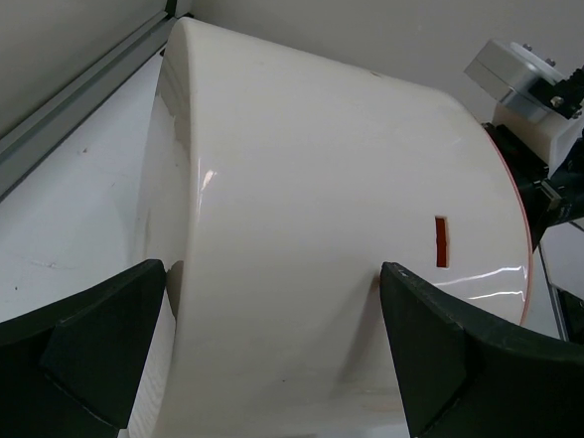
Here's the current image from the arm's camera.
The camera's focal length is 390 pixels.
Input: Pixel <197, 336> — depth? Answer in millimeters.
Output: Approx. 124 mm
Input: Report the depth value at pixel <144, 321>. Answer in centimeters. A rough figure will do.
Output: Approx. 13 cm
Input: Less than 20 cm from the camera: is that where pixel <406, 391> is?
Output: Yep
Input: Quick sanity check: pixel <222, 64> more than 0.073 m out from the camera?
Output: Yep
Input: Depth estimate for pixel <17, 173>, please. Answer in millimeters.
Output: Approx. 352 mm
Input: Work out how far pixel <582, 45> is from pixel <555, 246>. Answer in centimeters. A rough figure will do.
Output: Approx. 34 cm
